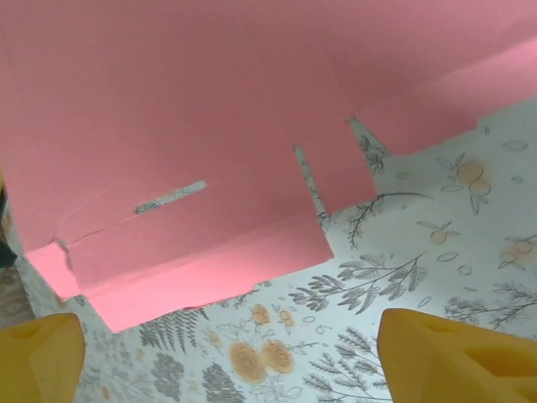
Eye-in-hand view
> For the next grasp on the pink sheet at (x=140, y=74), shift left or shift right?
Left.
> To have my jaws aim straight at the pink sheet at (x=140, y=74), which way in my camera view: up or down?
Up.
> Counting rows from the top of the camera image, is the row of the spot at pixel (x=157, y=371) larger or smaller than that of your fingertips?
Larger.
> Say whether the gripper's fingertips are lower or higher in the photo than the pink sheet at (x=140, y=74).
Lower.
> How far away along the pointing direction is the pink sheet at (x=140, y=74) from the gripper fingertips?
5.0 in.
